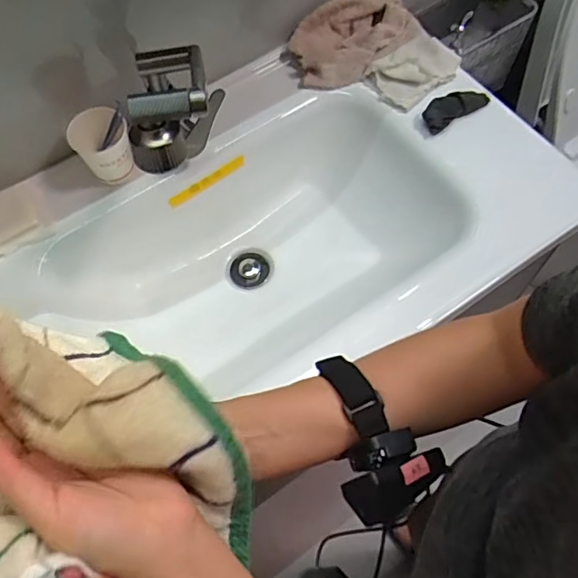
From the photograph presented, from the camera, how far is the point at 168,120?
51.8 centimetres

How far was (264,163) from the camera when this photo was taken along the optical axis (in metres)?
0.801

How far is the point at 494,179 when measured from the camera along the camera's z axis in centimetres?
72.8

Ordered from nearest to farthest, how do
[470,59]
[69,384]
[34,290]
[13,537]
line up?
[13,537] → [69,384] → [34,290] → [470,59]

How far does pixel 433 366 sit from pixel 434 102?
469 mm

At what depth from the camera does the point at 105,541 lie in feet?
0.978

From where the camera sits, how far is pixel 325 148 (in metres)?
0.827

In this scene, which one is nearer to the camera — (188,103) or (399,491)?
(399,491)

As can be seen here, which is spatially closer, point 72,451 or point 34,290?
point 72,451

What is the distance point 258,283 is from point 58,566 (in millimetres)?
587

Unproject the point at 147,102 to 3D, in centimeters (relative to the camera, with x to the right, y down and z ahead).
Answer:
(-12.8, -16.9, 50.2)

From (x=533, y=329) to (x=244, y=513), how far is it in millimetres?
221

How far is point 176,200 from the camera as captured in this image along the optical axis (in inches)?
30.29

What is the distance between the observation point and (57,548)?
0.290 metres

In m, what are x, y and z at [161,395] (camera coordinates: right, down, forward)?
(-0.072, 0.060, 0.324)

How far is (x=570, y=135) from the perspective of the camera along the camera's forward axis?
1.209 metres

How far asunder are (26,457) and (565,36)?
47.17 inches

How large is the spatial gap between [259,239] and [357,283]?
0.170m

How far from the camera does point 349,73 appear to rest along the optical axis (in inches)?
31.43

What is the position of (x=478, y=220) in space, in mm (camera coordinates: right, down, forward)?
(235, -85, 702)

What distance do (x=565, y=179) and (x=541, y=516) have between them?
1.637 ft

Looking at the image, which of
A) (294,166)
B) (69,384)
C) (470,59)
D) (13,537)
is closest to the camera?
(13,537)

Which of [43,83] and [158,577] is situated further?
[43,83]
